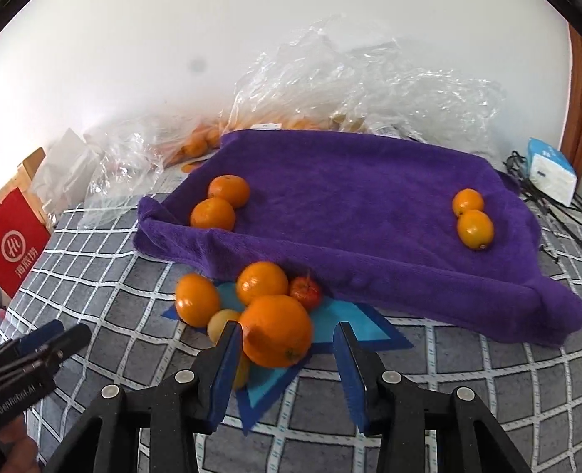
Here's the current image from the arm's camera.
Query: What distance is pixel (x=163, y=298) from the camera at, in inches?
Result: 7.2 in
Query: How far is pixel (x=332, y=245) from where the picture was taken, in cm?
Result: 20.2 cm
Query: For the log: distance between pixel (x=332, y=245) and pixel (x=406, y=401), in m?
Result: 0.150 m
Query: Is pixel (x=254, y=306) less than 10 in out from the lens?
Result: Yes
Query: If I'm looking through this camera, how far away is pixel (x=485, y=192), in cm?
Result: 21.3 cm
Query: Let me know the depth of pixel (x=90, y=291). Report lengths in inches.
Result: 7.8 in
